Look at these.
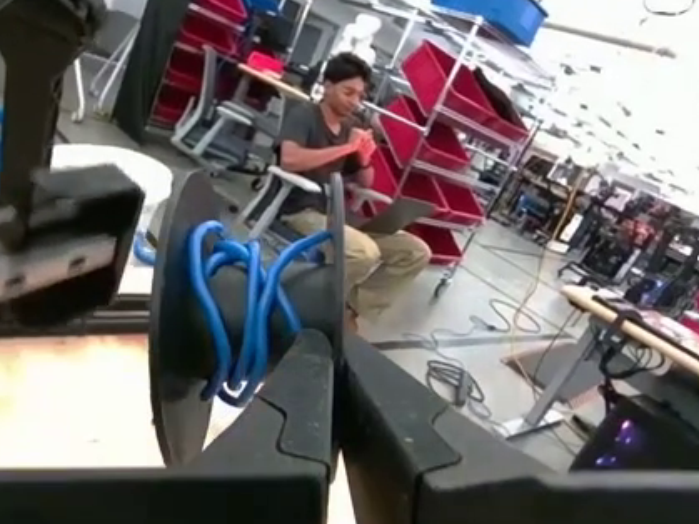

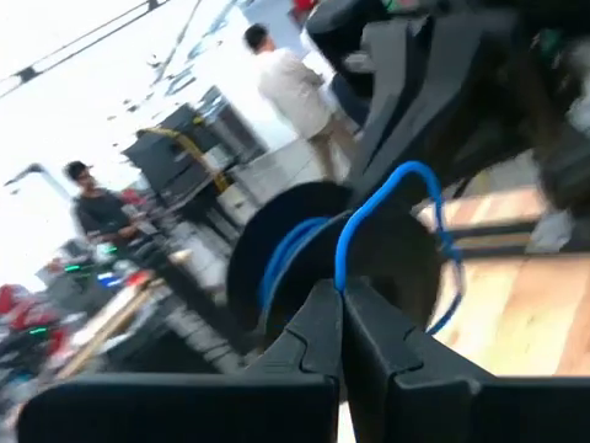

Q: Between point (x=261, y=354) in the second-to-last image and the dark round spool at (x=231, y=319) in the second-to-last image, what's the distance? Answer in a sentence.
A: Going straight from point (x=261, y=354) in the second-to-last image to the dark round spool at (x=231, y=319) in the second-to-last image covers 0.01 m.
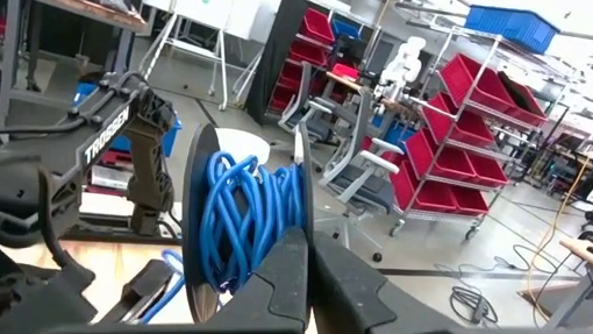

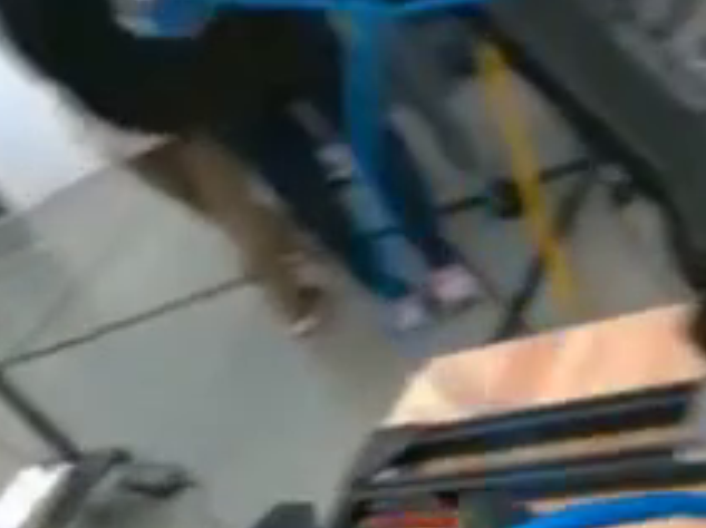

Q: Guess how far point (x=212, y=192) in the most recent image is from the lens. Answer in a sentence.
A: Point (x=212, y=192) in the most recent image lies at roughly 3.17 m from the camera.
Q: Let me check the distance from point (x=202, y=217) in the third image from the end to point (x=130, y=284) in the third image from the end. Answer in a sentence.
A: In the real scene, point (x=202, y=217) in the third image from the end and point (x=130, y=284) in the third image from the end are separated by 0.69 m, point to point.
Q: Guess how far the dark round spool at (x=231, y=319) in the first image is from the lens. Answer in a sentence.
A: The range from the camera to the dark round spool at (x=231, y=319) in the first image is 0.12 m.
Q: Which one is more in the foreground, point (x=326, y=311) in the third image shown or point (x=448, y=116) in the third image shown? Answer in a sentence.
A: Comparing point (x=326, y=311) in the third image shown with point (x=448, y=116) in the third image shown, the nearer to the camera is point (x=326, y=311) in the third image shown.
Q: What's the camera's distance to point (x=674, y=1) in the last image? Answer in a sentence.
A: Judging by eye, point (x=674, y=1) in the last image is 3.18 m from the camera.
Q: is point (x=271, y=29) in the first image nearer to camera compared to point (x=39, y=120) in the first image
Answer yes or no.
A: No.
